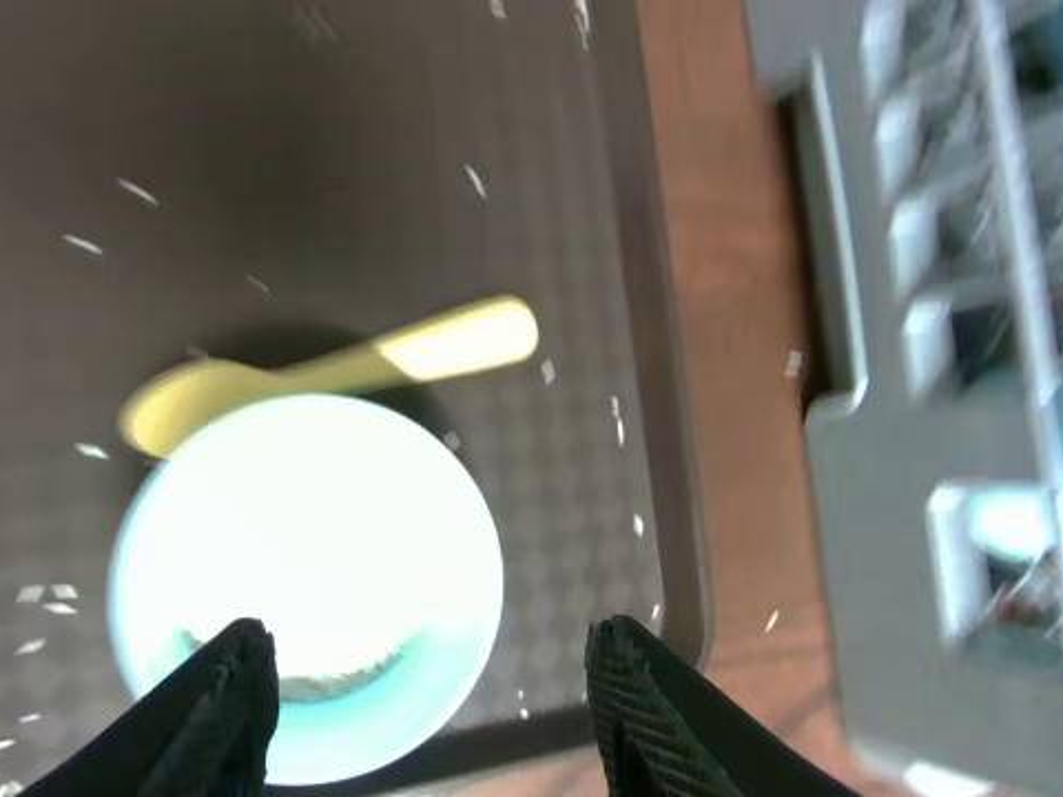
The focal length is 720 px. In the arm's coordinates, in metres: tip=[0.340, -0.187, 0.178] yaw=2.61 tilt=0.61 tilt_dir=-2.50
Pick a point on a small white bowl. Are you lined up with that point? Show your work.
Small white bowl: pixel (311, 523)
Going straight down, the gripper lands at: (297, 538)
Error right in the image: about 0.005 m
Error up in the image: about 0.005 m
Image right, in the arm's axes = (cos(yaw), sin(yaw)) = (cos(2.61), sin(2.61)) = (-0.862, 0.507)
Image up, in the arm's axes = (-sin(yaw), cos(yaw)) = (-0.507, -0.862)
Move = error right * image right + error up * image up = 0.005 * (-0.862, 0.507) + 0.005 * (-0.507, -0.862) = (-0.007, -0.002) m
Target = tip + move = (0.340, -0.187) + (-0.007, -0.002) = (0.333, -0.189) m
Length of the move = sqrt((-0.007)^2 + (-0.002)^2) = 0.007 m
Lined up (within 0.02 m)? 0.007 < 0.02, so yes
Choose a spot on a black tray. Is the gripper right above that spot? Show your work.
Black tray: pixel (379, 156)
Going straight down, the gripper lands at: (297, 538)
Error right in the image: about 0.028 m
Error up in the image: about 0.151 m
Image right, in the arm's axes = (cos(yaw), sin(yaw)) = (cos(2.61), sin(2.61)) = (-0.862, 0.507)
Image up, in the arm's axes = (-sin(yaw), cos(yaw)) = (-0.507, -0.862)
Move = error right * image right + error up * image up = 0.028 * (-0.862, 0.507) + 0.151 * (-0.507, -0.862) = (-0.101, -0.116) m
Target = tip + move = (0.340, -0.187) + (-0.101, -0.116) = (0.239, -0.303) m
Length of the move = sqrt((-0.101)^2 + (-0.116)^2) = 0.154 m
Lined up (within 0.02 m)? 0.154 >= 0.02, so no
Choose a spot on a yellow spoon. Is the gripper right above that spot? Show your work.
Yellow spoon: pixel (477, 339)
Going straight down, the gripper lands at: (297, 538)
Error right in the image: about 0.069 m
Error up in the image: about 0.078 m
Image right, in the arm's axes = (cos(yaw), sin(yaw)) = (cos(2.61), sin(2.61)) = (-0.862, 0.507)
Image up, in the arm's axes = (-sin(yaw), cos(yaw)) = (-0.507, -0.862)
Move = error right * image right + error up * image up = 0.069 * (-0.862, 0.507) + 0.078 * (-0.507, -0.862) = (-0.099, -0.032) m
Target = tip + move = (0.340, -0.187) + (-0.099, -0.032) = (0.241, -0.219) m
Length of the move = sqrt((-0.099)^2 + (-0.032)^2) = 0.104 m
Lined up (within 0.02 m)? 0.104 >= 0.02, so no
